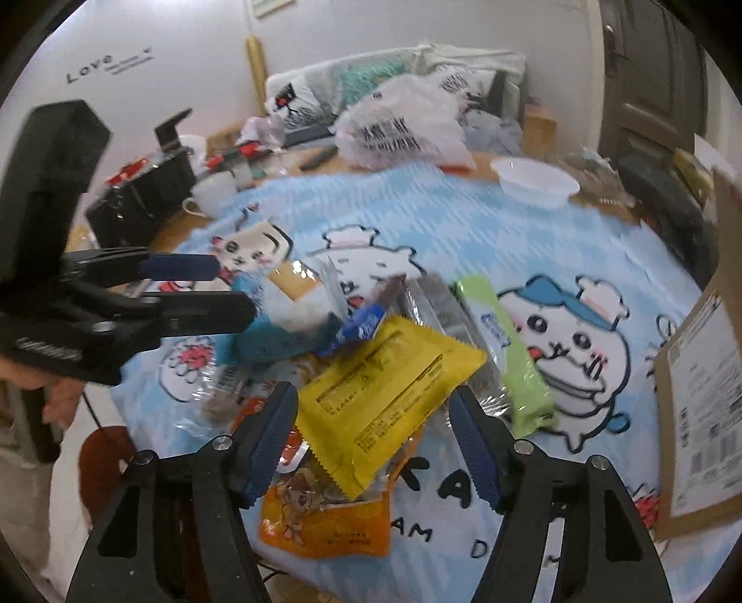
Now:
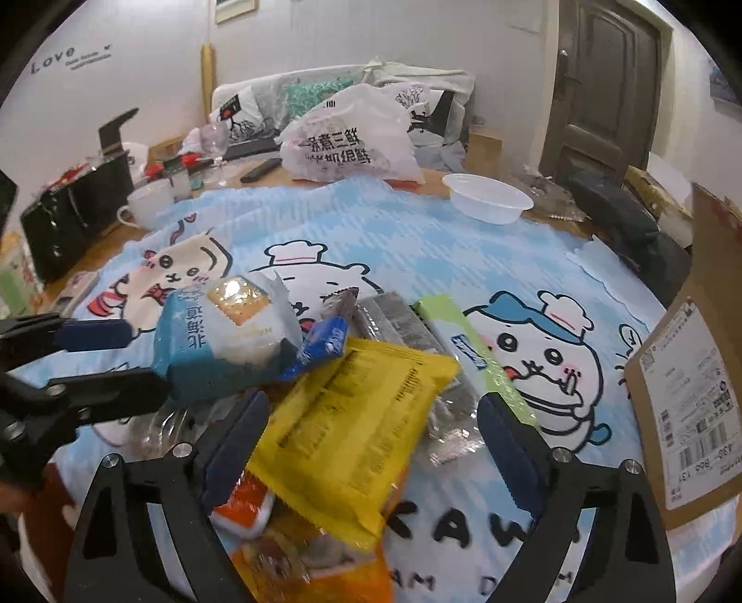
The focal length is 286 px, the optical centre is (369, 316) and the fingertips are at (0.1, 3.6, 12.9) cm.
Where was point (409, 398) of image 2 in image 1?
[428, 379]
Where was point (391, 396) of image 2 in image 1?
[414, 375]
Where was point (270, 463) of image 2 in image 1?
[307, 414]
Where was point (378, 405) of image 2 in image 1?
[401, 381]
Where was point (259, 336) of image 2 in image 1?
[310, 311]
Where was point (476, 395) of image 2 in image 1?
[496, 370]
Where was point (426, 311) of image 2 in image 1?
[462, 291]
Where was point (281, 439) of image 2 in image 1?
[319, 397]
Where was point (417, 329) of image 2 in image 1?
[451, 307]
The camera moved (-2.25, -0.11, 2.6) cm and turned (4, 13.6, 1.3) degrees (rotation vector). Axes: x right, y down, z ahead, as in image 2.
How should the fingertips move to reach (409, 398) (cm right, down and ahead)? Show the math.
Match in image 1: (428, 379)
Lens distortion: small
Corrected for the turn = (428, 379) rotated by (-4, -13.6, -1.3) degrees = (361, 398)
Shift in x = 361 - 409 = -48 px
Pixels from centre = 361 - 369 = -8 px
Depth = (focal length × move right - pixels from centre × move ahead) / shift = (286 × (-2.25) - (-8) × 2.6) / (-48) = (-643.5 - (-20.8)) / (-48) = -622.7 / (-48) = 13.0 cm
Right of the camera = (x - centre x) × depth / focal length = (409 - 369) × 13.0 / 286 = 1.8 cm
Down from the camera = (y - centre y) × depth / focal length = (398 - 316) × 13.0 / 286 = 3.7 cm
From the fingertips = (right, down, depth) - fingertips = (1.8, 3.7, 13.0) - (0.1, 3.6, 12.9) = (1.7, 0.1, 0.1) cm
Would the fingertips close on that exact spot? yes
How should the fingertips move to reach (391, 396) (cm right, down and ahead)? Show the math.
Match in image 1: (414, 375)
Lens distortion: small
Corrected for the turn = (414, 375) rotated by (-4, -13.6, -1.3) degrees = (347, 395)
Shift in x = 347 - 391 = -44 px
Pixels from centre = 347 - 369 = -22 px
Depth = (focal length × move right - pixels from centre × move ahead) / shift = (286 × (-2.25) - (-22) × 2.6) / (-44) = (-643.5 - (-57.2)) / (-44) = -586.3 / (-44) = 13.3 cm
Right of the camera = (x - centre x) × depth / focal length = (391 - 369) × 13.3 / 286 = 1.0 cm
Down from the camera = (y - centre y) × depth / focal length = (396 - 316) × 13.3 / 286 = 3.7 cm
From the fingertips = (right, down, depth) - fingertips = (1.0, 3.7, 13.3) - (0.1, 3.6, 12.9) = (0.9, 0.1, 0.4) cm
Would the fingertips close on that exact spot? yes
